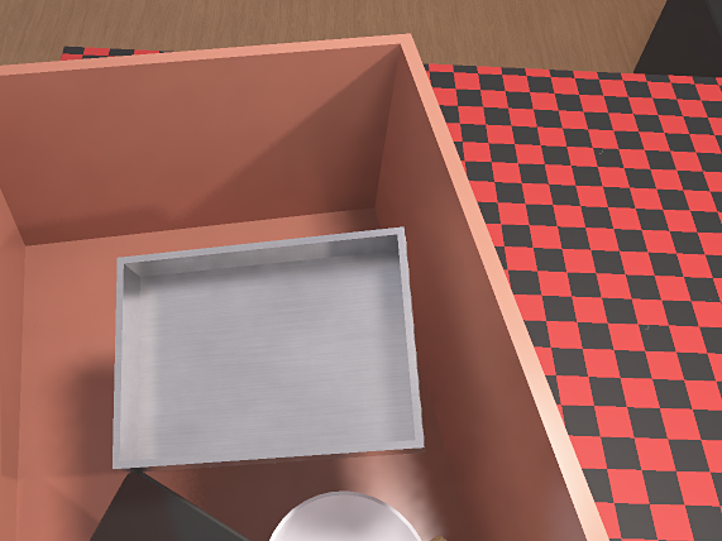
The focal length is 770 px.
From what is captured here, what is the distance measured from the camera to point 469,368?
60.5 centimetres

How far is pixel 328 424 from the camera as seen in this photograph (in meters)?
0.574

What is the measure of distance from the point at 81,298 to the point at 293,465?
0.276 meters

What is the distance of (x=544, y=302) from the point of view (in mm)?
810

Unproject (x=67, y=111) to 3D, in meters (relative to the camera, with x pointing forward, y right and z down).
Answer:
(0.667, -0.256, -0.138)

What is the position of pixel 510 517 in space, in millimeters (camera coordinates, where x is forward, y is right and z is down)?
(554, 107, 178)

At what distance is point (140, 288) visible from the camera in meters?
0.625

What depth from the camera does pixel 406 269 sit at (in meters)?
0.570

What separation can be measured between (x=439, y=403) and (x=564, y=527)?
0.795ft

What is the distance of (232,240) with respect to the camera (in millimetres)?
818

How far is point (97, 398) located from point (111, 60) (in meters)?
0.300

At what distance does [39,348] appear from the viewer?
0.720m

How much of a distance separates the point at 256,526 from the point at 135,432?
5.36 inches

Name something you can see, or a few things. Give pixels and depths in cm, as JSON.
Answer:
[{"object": "tray", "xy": [266, 354], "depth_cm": 59.6}]

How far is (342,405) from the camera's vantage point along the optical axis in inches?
22.75
